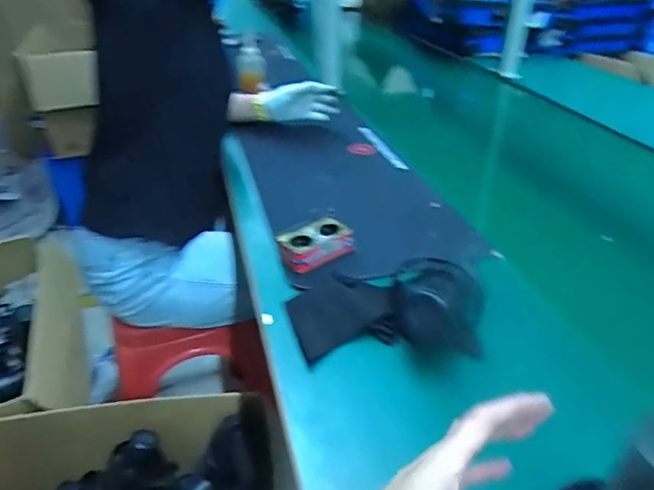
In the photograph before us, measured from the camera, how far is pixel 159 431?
931 mm

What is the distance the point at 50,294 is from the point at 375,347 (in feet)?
4.086

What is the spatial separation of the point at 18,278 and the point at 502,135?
4.993ft

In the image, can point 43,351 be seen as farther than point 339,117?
Yes

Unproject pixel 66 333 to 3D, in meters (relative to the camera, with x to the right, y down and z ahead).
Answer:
(-0.790, 0.268, 1.465)

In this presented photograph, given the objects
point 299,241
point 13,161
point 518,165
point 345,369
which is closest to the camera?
point 345,369

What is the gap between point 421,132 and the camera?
1.800 m

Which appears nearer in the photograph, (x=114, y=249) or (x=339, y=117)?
(x=114, y=249)

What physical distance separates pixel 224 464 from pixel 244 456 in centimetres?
4.5

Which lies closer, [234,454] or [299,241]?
[299,241]

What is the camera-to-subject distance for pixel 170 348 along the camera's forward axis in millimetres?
975

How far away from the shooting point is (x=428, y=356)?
51.3cm

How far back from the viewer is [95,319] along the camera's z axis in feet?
5.277

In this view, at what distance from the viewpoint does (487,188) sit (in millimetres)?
1627

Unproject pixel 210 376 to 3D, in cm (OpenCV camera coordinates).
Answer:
(-34.6, 39.1, 143.3)

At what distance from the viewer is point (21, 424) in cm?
87.3

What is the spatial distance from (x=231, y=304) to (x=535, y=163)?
44.44 inches

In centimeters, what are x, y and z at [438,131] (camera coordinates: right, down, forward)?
(40.7, -41.5, 176.5)

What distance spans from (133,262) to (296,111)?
0.479m

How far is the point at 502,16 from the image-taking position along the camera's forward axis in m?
1.485

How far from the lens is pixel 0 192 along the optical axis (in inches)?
81.44

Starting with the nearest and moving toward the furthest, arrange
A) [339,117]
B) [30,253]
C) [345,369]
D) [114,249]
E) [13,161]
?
[345,369], [114,249], [339,117], [30,253], [13,161]

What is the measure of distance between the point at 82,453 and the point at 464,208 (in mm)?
1326
